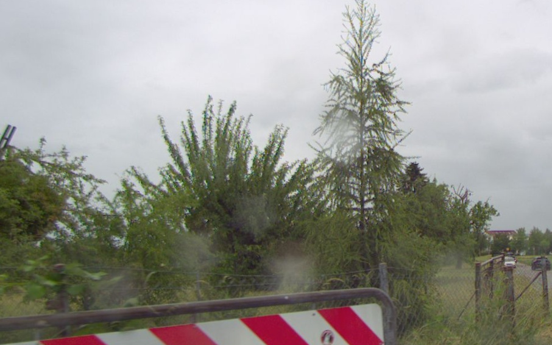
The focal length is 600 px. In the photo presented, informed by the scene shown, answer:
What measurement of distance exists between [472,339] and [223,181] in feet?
48.0

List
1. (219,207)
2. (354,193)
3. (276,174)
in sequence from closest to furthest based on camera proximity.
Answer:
(354,193), (276,174), (219,207)

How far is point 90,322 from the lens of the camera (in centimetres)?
305

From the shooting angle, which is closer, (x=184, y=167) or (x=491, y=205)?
(x=184, y=167)

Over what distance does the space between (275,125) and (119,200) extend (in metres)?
5.71

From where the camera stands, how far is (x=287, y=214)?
19.6 meters

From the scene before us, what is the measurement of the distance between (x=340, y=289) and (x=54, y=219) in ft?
19.6

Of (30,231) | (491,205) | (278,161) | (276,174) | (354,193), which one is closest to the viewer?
(354,193)

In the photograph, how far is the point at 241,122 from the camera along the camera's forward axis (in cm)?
2037

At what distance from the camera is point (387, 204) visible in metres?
10.9

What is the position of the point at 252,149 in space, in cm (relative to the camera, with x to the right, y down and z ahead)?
(-76, -76, 2127)

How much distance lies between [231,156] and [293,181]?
2.95 m

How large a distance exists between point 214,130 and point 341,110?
8245mm

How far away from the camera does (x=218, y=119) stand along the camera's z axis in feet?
71.3

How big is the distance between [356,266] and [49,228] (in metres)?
6.49

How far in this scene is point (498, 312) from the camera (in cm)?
556

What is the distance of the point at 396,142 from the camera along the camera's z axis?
10995mm

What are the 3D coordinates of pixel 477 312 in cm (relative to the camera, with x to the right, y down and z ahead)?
(189, 125, 534)

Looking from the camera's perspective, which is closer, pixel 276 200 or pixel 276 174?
pixel 276 174

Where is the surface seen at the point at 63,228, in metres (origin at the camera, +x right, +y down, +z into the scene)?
(-4.32, 1.14, 13.02)

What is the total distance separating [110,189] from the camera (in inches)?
570

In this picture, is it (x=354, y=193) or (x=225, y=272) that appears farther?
(x=225, y=272)

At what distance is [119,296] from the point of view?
10.3 ft
